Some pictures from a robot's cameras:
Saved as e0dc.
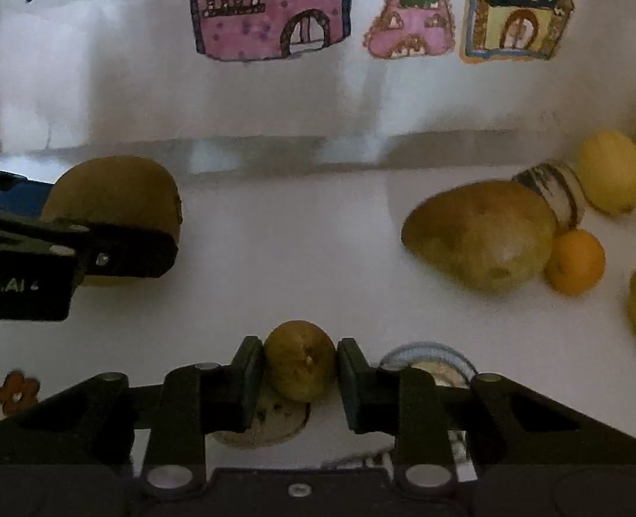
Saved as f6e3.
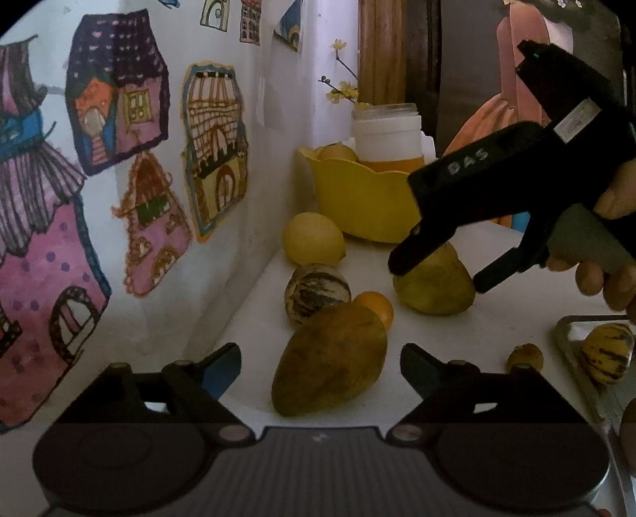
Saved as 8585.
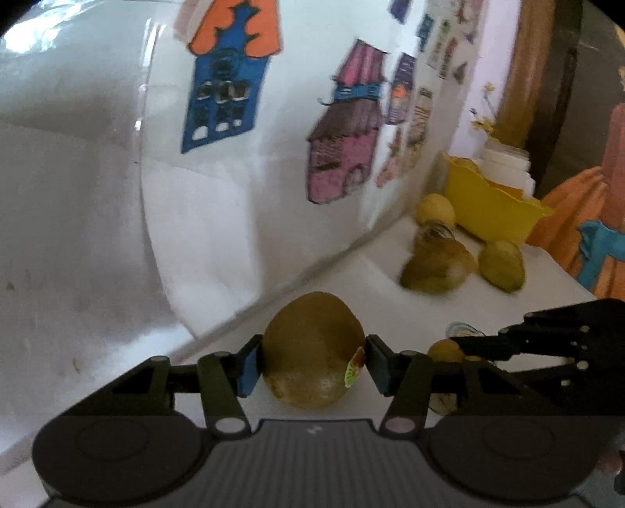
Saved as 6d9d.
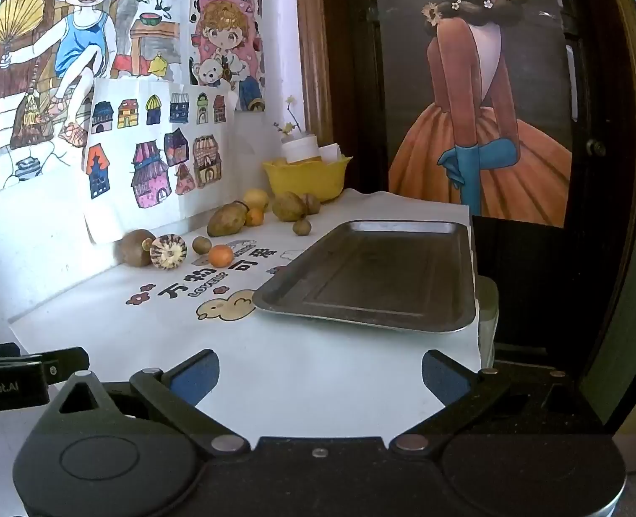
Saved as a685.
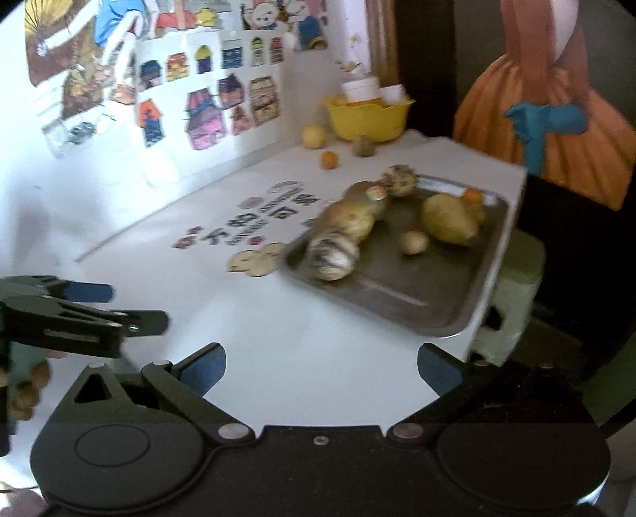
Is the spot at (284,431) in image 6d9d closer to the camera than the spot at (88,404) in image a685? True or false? false
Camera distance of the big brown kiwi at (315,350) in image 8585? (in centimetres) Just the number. 12.5
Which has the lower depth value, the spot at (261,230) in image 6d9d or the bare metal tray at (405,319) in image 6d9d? bare metal tray at (405,319) in image 6d9d
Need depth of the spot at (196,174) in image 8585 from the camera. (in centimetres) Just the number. 10.7
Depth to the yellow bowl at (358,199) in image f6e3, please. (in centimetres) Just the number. 30.0
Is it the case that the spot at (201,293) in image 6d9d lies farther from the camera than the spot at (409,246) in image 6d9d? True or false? false
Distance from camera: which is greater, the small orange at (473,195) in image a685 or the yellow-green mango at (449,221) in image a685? small orange
